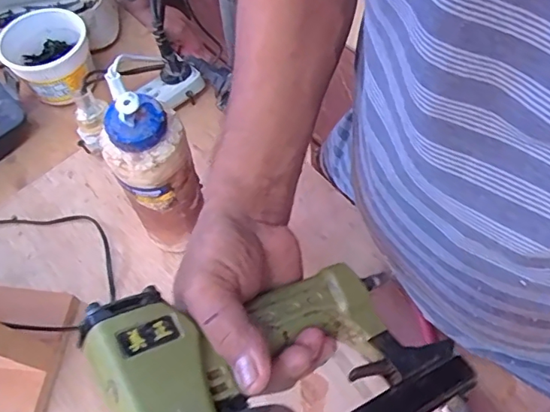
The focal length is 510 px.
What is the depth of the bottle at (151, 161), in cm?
42.4
